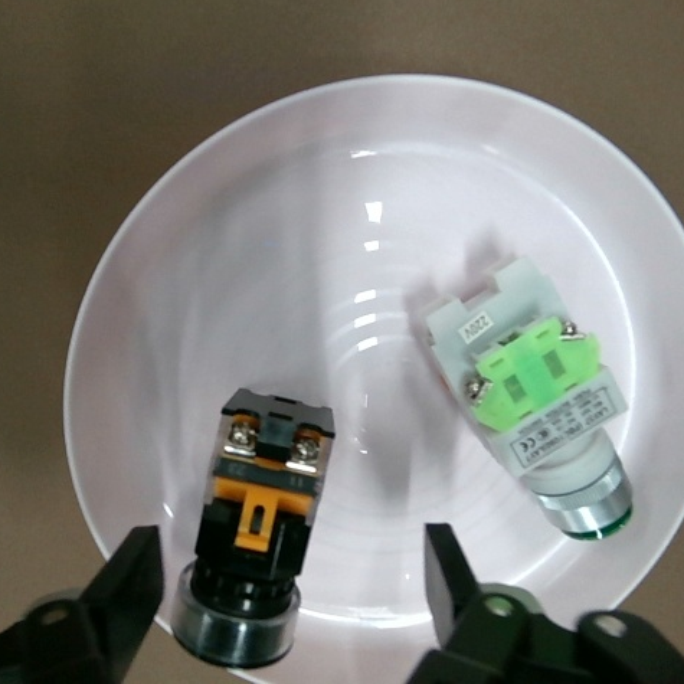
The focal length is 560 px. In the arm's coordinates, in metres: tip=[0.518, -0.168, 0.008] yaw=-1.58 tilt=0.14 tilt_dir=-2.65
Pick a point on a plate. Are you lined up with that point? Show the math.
Plate: pixel (278, 267)
Spot straight below the gripper: (292, 543)
Error right in the picture ~ -0.002 m
Error up in the picture ~ 0.079 m
Picture right, in the arm's axes = (cos(yaw), sin(yaw)) = (cos(-1.58), sin(-1.58)) = (-0.009, -1.000)
Picture up, in the arm's axes = (-sin(yaw), cos(yaw)) = (1.000, -0.009)
Move = error right * picture right + error up * picture up = -0.002 * (-0.009, -1.000) + 0.079 * (1.000, -0.009) = (0.079, 0.001) m
New position = tip + move = (0.518, -0.168) + (0.079, 0.001) = (0.597, -0.167) m
Length of the move = sqrt(0.079**2 + 0.001**2) = 0.079 m
Lined up (within 0.02 m)? 0.079 >= 0.02, so no
